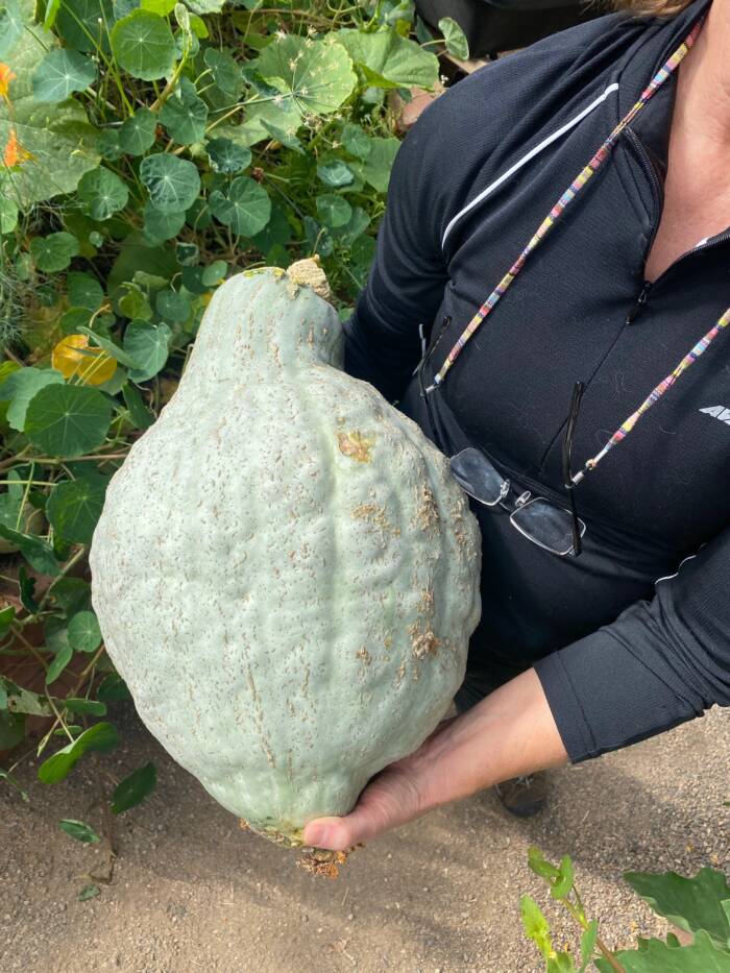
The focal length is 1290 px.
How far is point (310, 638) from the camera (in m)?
0.84
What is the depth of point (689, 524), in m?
0.91
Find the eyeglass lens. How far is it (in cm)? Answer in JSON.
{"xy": [546, 525], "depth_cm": 97.4}
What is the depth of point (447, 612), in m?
0.90
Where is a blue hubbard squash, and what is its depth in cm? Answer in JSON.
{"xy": [286, 565], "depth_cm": 84.6}
